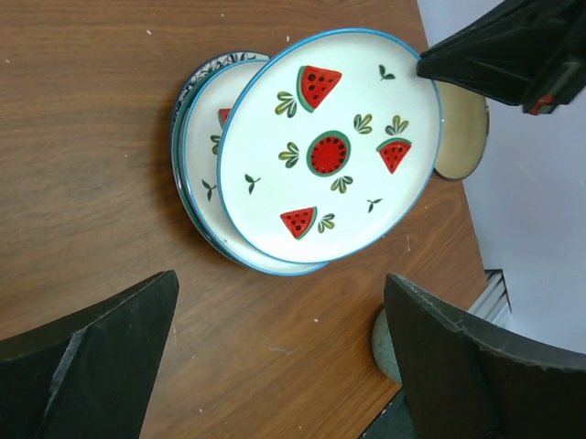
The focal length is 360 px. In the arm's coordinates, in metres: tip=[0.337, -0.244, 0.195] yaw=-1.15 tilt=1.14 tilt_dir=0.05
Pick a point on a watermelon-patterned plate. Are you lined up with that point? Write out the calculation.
Watermelon-patterned plate: at (332, 132)
Spot straight below the gripper: (146, 282)
Gap right in the image: about 0.110 m
Gap up in the image: about 0.123 m
Image right, in the arm's axes = (cos(yaw), sin(yaw)) = (cos(-1.15), sin(-1.15)) = (0.408, -0.913)
Image up, in the arm's axes = (-sin(yaw), cos(yaw)) = (0.913, 0.408)
Move = gap right * image right + gap up * image up = 0.110 * (0.408, -0.913) + 0.123 * (0.913, 0.408) = (0.157, -0.050) m
New position = tip + move = (0.337, -0.244) + (0.157, -0.050) = (0.494, -0.294) m
Length of the move = sqrt(0.157^2 + (-0.050)^2) = 0.165 m
Lined up (within 0.02 m)? 0.165 >= 0.02, so no
